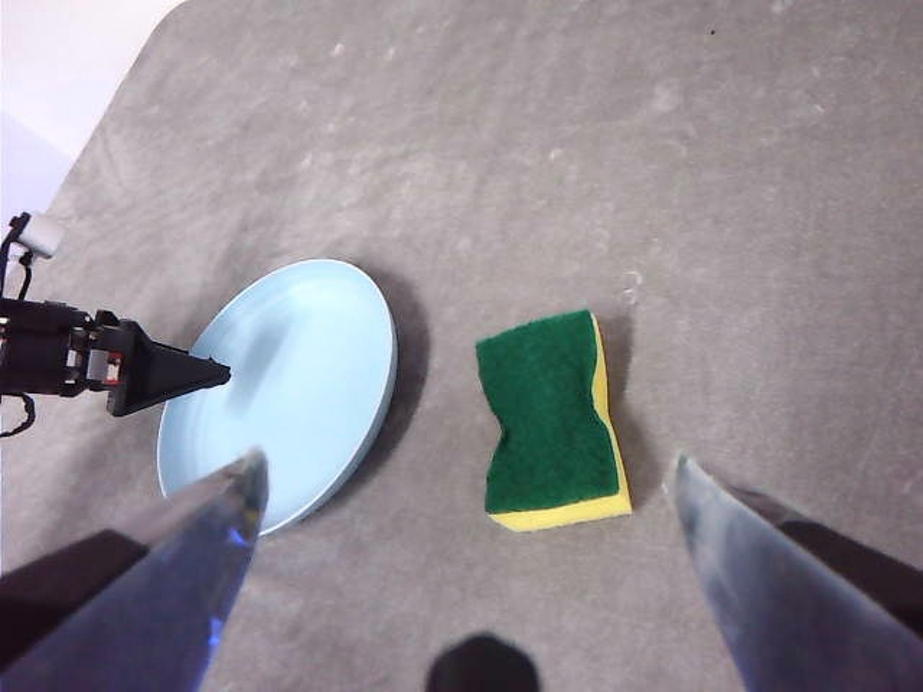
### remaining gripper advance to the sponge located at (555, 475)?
The approach depth from the fingertips to the sponge is about 5.7 inches.

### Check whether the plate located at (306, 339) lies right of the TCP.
nope

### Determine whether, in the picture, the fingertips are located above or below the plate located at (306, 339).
The fingertips appear below the plate located at (306, 339) in the picture.

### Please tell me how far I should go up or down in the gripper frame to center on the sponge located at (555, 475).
The TCP, moving up or down in gripper coordinates to center on the sponge located at (555, 475), needs to go 3.7 inches down.

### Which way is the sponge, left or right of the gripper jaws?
To bring the tool in line with the sponge, nudge it right.

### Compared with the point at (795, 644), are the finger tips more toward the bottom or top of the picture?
The finger tips are nearer the top of the picture than the point at (795, 644).

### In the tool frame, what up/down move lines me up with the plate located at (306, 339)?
The up/down move of the end effector in its own frame that lines it up with the plate located at (306, 339) is 3.8 inches down.

